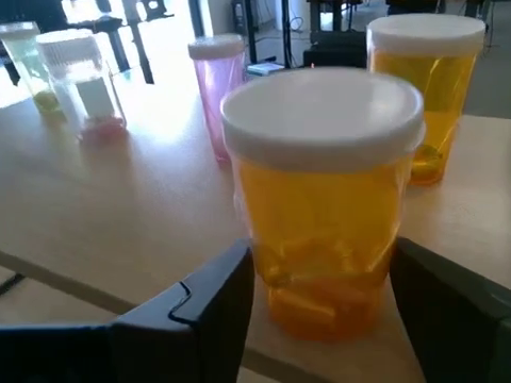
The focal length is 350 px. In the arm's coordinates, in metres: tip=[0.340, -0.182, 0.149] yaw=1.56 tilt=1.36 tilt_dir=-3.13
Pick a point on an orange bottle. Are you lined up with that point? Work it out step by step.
Orange bottle: pixel (325, 214)
Where the gripper would land if it went straight down: (328, 250)
Gap right in the picture ≈ -0.001 m
Gap up in the picture ≈ -0.021 m, after correcting for the viewing angle (in raw pixels, the point is above the landing spot)
Picture right, in the arm's axes = (cos(yaw), sin(yaw)) = (cos(1.56), sin(1.56)) = (0.011, 1.000)
Picture up, in the arm's axes = (-sin(yaw), cos(yaw)) = (-1.000, 0.011)
Move = gap right × picture right + gap up × picture up = -0.001 × (0.011, 1.000) + (-0.021) × (-1.000, 0.011) = (0.021, -0.001) m
Target = tip + move = (0.340, -0.182) + (0.021, -0.001) = (0.361, -0.183) m
Distance to move = √(0.021² + (-0.001)²) = 0.021 m
Lined up (within 0.02 m)? 0.021 ≥ 0.02, so no
